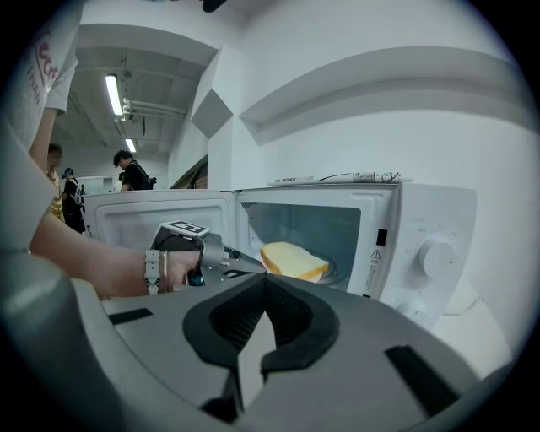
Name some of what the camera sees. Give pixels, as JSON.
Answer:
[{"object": "bread", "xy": [294, 260]}, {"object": "dial", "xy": [434, 258]}]

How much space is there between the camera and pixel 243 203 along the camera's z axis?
13.84 inches

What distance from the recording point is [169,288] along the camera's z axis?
0.118m

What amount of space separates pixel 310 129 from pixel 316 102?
0.147m

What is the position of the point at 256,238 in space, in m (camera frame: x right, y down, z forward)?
(-0.043, 0.086, 0.438)

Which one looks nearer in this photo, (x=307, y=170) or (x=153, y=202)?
(x=153, y=202)

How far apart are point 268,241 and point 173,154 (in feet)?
13.539

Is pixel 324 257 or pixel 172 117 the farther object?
pixel 172 117

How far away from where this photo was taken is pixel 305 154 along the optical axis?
55.9 cm

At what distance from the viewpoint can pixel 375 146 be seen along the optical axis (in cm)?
35.2

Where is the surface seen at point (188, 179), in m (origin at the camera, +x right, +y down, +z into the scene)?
(-1.547, -0.661, 2.174)

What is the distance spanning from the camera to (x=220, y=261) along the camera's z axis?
0.158 m

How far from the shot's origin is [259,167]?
77.3 cm

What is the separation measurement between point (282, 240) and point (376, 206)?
41.9 centimetres

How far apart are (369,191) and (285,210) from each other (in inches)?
15.03

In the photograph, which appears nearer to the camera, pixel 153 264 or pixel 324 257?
pixel 153 264

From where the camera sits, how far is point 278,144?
667mm

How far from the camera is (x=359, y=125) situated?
1.224 ft
